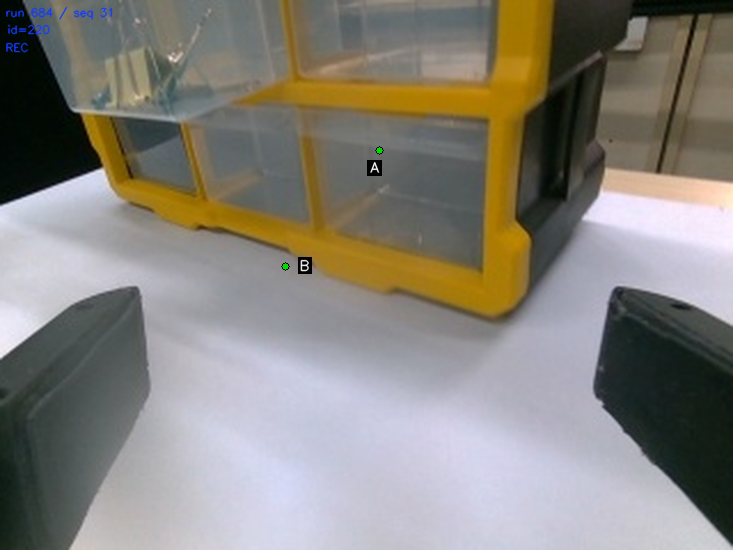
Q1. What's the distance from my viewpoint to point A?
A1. approximately 10.6 inches

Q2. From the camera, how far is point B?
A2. approximately 13.4 inches

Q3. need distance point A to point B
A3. approximately 4.4 inches

